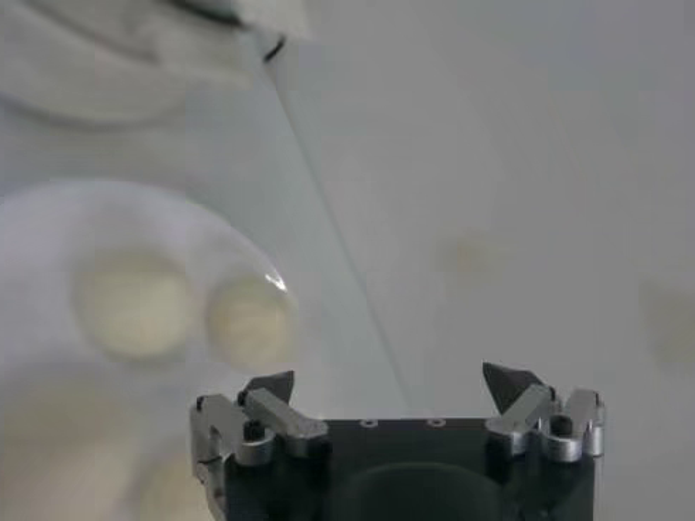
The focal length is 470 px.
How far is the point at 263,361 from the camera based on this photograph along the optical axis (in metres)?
0.43

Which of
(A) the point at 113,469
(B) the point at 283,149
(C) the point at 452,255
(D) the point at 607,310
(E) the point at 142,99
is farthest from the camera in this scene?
(B) the point at 283,149

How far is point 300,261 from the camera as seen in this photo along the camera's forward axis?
56.6cm

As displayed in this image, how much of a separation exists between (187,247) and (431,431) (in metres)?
0.30

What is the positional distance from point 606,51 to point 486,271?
27.0 centimetres

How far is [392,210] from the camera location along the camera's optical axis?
2.013 feet

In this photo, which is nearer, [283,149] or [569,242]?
[569,242]

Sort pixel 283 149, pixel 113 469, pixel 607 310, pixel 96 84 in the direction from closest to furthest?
pixel 113 469 → pixel 96 84 → pixel 607 310 → pixel 283 149

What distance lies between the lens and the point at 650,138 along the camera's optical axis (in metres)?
0.47

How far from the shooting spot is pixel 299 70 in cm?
66.1

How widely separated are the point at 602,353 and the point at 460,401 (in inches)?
7.25

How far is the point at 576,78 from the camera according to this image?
1.631 feet

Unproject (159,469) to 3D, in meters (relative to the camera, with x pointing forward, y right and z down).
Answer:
(0.311, -0.124, 0.138)

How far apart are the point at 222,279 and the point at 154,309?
7.1cm

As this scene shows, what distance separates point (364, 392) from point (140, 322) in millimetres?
273

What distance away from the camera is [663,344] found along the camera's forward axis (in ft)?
1.58

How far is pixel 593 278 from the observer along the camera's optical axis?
19.95 inches

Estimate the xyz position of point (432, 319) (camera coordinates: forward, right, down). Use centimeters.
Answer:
(60.5, 11.1, 7.7)

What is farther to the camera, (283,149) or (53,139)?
(283,149)

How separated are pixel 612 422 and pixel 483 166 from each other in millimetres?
332

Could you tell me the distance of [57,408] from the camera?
28.1cm

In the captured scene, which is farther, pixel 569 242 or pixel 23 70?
pixel 569 242

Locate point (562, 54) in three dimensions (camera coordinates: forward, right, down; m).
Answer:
(0.502, 0.237, -0.226)
